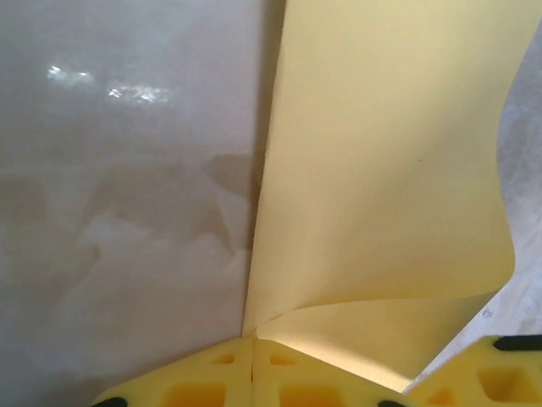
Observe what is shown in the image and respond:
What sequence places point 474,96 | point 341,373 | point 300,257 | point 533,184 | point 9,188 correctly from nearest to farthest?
point 9,188, point 341,373, point 300,257, point 474,96, point 533,184

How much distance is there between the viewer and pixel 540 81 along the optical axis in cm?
14.5

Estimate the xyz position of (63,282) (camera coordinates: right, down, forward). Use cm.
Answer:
(-3.3, 1.3, 6.1)

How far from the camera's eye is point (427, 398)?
0.241 feet

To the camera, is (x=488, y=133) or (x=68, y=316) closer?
(x=68, y=316)

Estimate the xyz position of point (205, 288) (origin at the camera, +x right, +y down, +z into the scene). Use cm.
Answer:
(-1.3, 1.7, 8.0)

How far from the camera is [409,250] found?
0.394ft

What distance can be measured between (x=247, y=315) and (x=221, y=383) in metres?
0.022

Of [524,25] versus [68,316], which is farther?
[524,25]

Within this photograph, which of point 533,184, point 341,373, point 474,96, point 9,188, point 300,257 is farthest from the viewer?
point 533,184

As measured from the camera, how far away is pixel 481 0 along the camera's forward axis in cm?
10.2

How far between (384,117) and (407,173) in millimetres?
20

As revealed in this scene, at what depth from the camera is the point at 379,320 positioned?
12.3 centimetres

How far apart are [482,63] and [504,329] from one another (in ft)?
0.577

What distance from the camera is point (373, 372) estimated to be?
0.428ft

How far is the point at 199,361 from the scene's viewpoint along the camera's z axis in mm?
76

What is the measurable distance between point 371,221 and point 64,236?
0.074 meters

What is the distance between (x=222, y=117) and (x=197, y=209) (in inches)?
0.67

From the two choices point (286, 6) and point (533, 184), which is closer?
point (286, 6)

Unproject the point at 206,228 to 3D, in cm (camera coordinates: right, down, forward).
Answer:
(-1.2, 0.5, 7.5)

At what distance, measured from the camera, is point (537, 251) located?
0.707 feet

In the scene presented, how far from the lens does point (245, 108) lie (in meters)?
0.072
